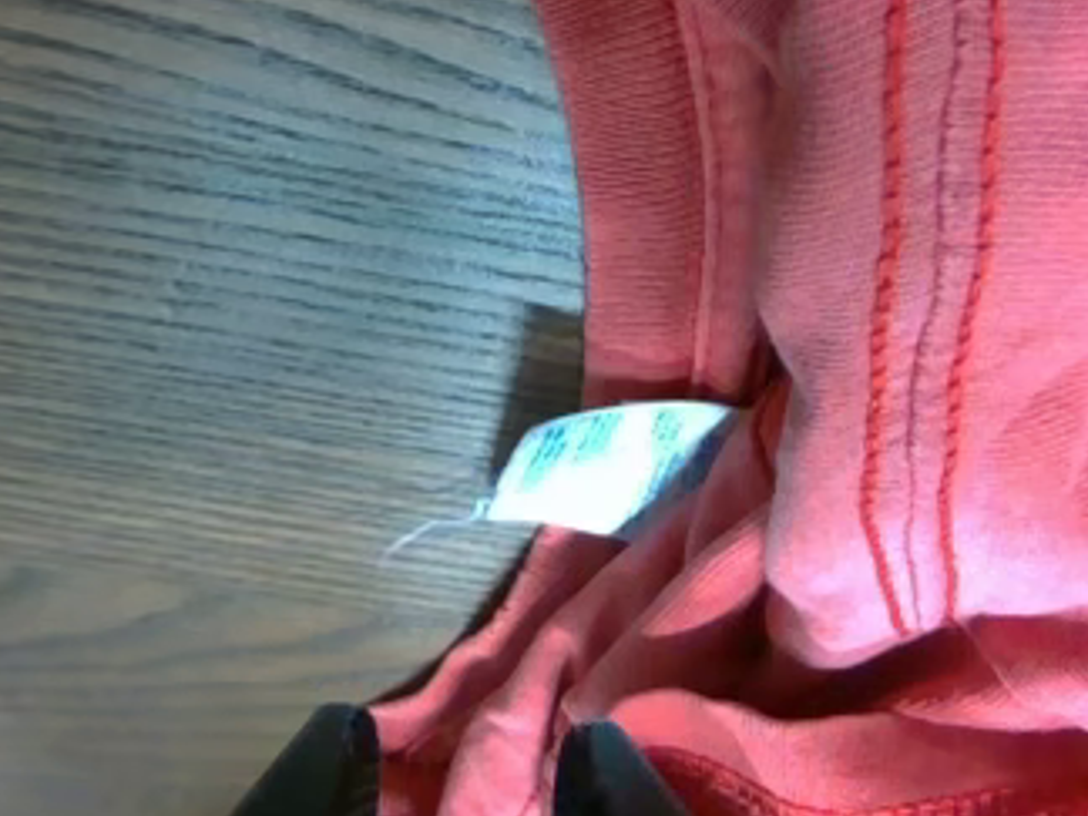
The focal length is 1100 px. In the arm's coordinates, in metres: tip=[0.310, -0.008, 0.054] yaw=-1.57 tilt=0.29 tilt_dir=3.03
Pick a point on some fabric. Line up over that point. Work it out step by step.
Fabric: pixel (1049, 48)
Spot straight below the gripper: (486, 307)
Error right in the picture: about 0.048 m
Error up in the picture: about 0.048 m
Picture right, in the arm's axes = (cos(yaw), sin(yaw)) = (cos(-1.57), sin(-1.57)) = (0.001, -1.000)
Picture up, in the arm's axes = (-sin(yaw), cos(yaw)) = (1.000, 0.001)
Move = error right * picture right + error up * picture up = 0.048 * (0.001, -1.000) + 0.048 * (1.000, 0.001) = (0.048, -0.048) m
Goal = tip + move = (0.310, -0.008) + (0.048, -0.048) = (0.358, -0.056) m
Length of the move = sqrt(0.048^2 + (-0.048)^2) = 0.068 m
Lined up to begin with (within 0.02 m)? 0.068 >= 0.02, so no
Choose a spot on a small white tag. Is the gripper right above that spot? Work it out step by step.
Small white tag: pixel (599, 461)
Spot straight below the gripper: (486, 307)
Error right in the picture: about 0.016 m
Error up in the picture: about -0.022 m
Picture right, in the arm's axes = (cos(yaw), sin(yaw)) = (cos(-1.57), sin(-1.57)) = (0.001, -1.000)
Picture up, in the arm's axes = (-sin(yaw), cos(yaw)) = (1.000, 0.001)
Move = error right * picture right + error up * picture up = 0.016 * (0.001, -1.000) + (-0.022) * (1.000, 0.001) = (-0.022, -0.016) m
Goal = tip + move = (0.310, -0.008) + (-0.022, -0.016) = (0.288, -0.024) m
Length of the move = sqrt((-0.022)^2 + (-0.016)^2) = 0.027 m
Lined up (within 0.02 m)? 0.027 >= 0.02, so no
